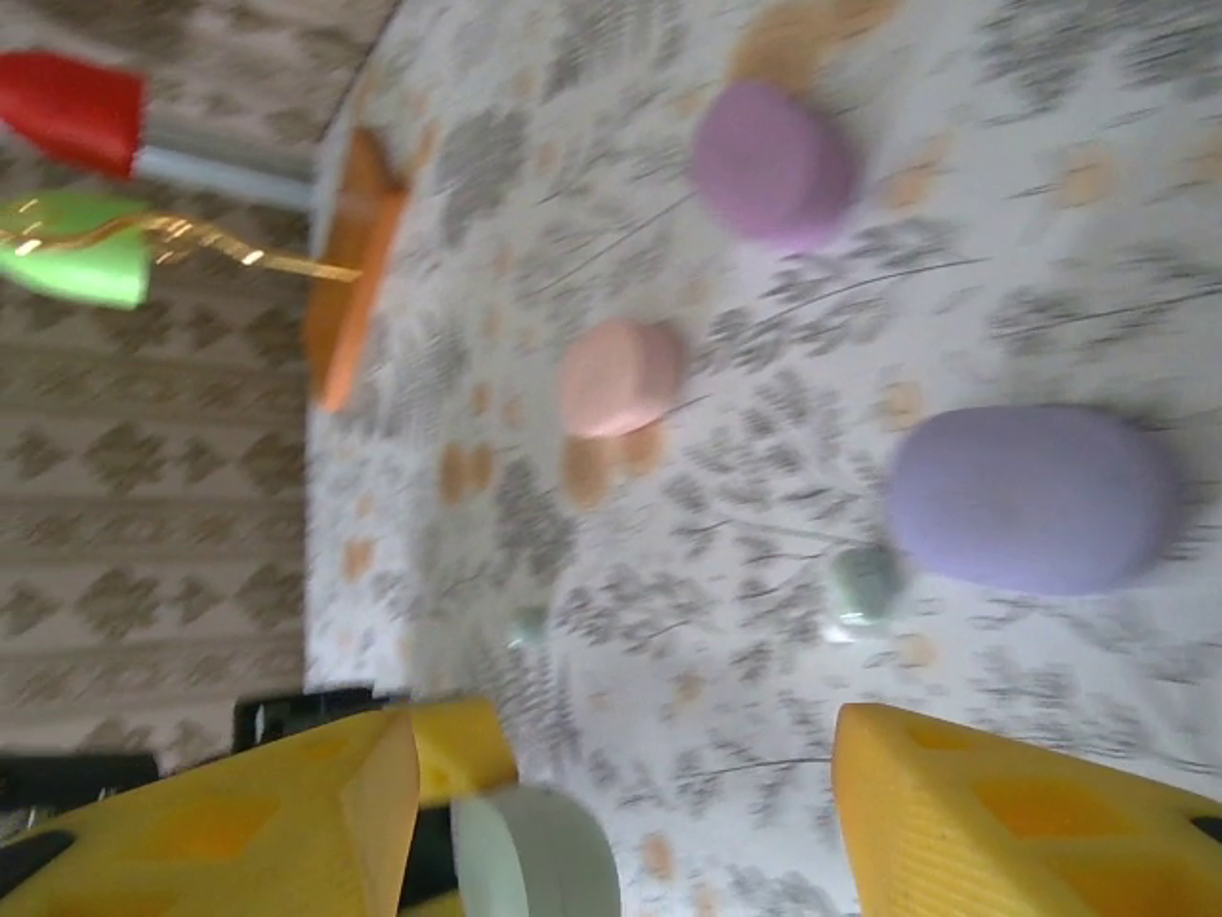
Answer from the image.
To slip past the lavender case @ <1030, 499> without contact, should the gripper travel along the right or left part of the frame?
Left.
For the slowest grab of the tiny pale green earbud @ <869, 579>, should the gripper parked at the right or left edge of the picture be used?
Left.
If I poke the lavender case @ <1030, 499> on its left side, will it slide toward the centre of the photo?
No.
